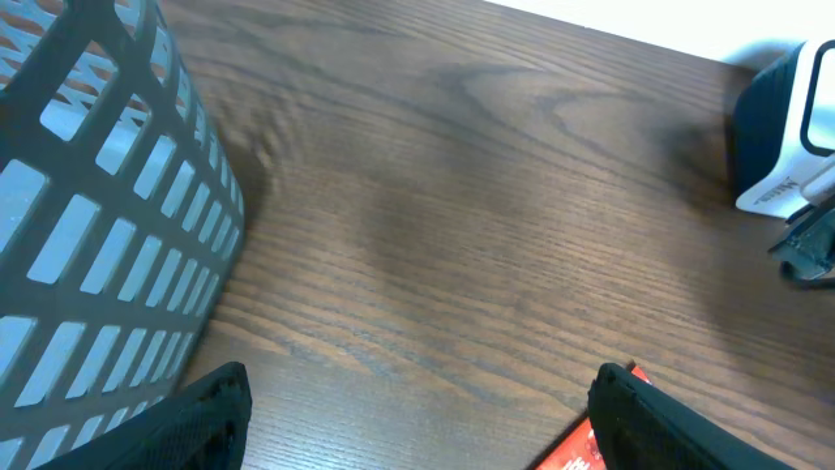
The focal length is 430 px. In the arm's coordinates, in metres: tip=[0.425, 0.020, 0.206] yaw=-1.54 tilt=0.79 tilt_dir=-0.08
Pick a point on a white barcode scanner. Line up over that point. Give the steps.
White barcode scanner: pixel (784, 112)
Spot straight below the gripper: (385, 379)
Error right in the picture ≈ 0.288 m
Error up in the picture ≈ 0.188 m
Picture right, in the arm's axes = (cos(yaw), sin(yaw)) = (cos(-1.54), sin(-1.54)) = (0.031, -1.000)
Picture up, in the arm's axes = (-sin(yaw), cos(yaw)) = (1.000, 0.031)
Move = error right * picture right + error up * picture up = 0.288 * (0.031, -1.000) + 0.188 * (1.000, 0.031) = (0.197, -0.282) m
New position = tip + move = (0.425, 0.020) + (0.197, -0.282) = (0.622, -0.262) m
Distance to move = sqrt(0.197^2 + (-0.282)^2) = 0.344 m
Already lined up (within 0.02 m)? 0.344 >= 0.02, so no
